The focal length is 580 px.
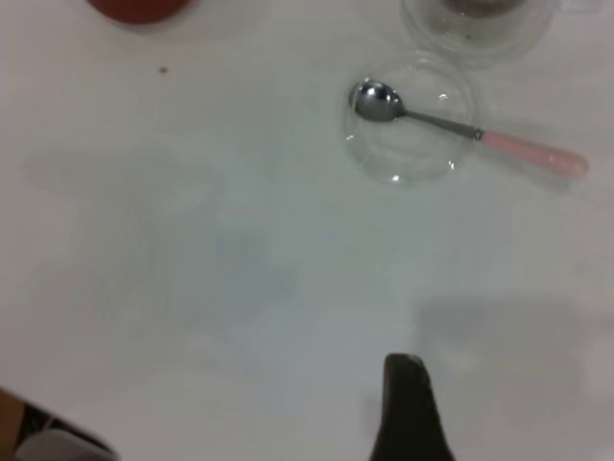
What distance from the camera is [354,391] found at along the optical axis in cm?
36.1

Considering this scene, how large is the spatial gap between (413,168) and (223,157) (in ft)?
0.42

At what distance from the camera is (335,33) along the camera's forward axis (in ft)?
1.32

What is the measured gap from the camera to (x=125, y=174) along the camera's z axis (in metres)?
0.41

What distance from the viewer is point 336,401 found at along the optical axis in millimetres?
361

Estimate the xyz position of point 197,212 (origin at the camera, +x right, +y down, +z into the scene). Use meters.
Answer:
(-0.071, -0.016, 0.393)

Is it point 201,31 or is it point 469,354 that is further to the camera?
point 201,31

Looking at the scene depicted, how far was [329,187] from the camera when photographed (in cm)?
38.4

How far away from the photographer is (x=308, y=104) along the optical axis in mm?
396

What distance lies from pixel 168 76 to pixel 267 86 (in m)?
0.07

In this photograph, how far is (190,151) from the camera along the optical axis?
1.316ft

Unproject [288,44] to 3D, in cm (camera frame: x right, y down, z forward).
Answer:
(-0.9, -13.2, 40.5)

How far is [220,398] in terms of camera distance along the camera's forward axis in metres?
0.37

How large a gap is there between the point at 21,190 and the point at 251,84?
0.585 feet

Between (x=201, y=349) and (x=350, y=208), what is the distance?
0.13 meters

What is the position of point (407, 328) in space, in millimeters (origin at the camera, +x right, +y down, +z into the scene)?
(65, 58, 362)

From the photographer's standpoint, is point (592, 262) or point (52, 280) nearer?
point (592, 262)

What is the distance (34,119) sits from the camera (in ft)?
1.38

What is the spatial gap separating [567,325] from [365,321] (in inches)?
4.70

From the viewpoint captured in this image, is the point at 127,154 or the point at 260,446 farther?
the point at 127,154

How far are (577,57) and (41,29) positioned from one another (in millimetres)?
375
